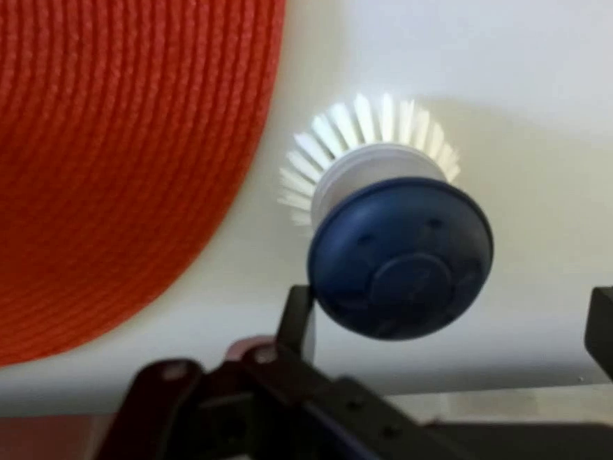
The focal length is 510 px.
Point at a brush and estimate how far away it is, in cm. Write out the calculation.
Pixel: (384, 216)
Edges: (307, 252), (454, 186)
Span in the image = √((454 − 307)² + (252 − 186)²) = 161 px
True span ≈ 4.6 cm
Distance = focal length × true span ÷ span in the image = 510 × 4.6 ÷ 161 = 14.6 cm
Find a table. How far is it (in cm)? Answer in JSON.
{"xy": [572, 119], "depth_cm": 21.2}
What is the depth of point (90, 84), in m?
0.18
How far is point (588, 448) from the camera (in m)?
0.09
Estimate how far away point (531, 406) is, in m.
0.25
